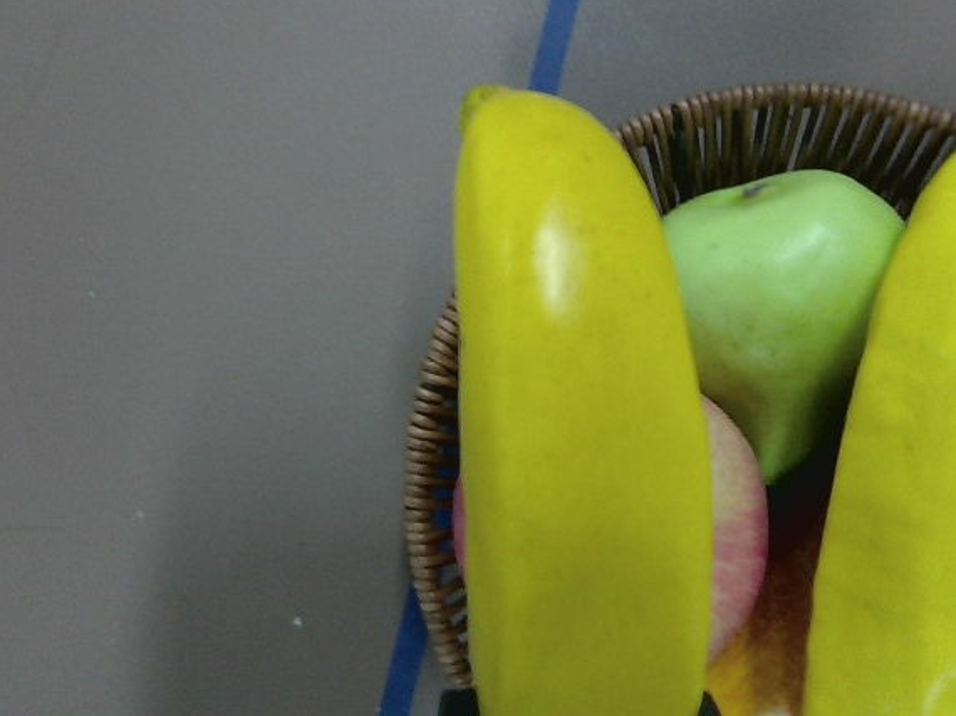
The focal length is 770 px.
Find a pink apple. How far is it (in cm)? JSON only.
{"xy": [740, 510], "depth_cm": 18.8}
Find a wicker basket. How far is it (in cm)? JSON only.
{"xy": [706, 141], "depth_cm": 23.2}
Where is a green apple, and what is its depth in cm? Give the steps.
Location: (782, 255)
Edge pixels: (772, 177), (831, 435)
Apparent size = sqrt((831 - 772)**2 + (435 - 177)**2) = 265 px
Actual size ~ 7.0 cm
Distance from the camera = focal length * actual size / apparent size = 770 * 7.0 / 265 = 20.3 cm
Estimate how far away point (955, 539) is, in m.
0.15
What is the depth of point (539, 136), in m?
0.13
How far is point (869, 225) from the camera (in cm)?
19.3
